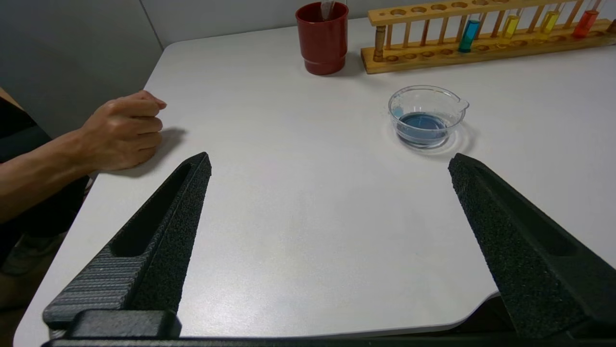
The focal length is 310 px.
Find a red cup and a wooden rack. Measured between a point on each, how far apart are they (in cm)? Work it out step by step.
Red cup: pixel (321, 34), depth ≈ 45.9 cm
Wooden rack: pixel (407, 56), depth ≈ 50.6 cm
Difference across the image ≈ 14.3 cm
Depth difference = 50.6 - 45.9 = 4.7 cm
Total distance = √(difference across the image² + depth difference²) = √(14.3² + 4.7²) = 15.1 cm
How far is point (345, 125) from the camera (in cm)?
42.3
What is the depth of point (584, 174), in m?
0.328
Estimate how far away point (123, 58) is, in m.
0.708
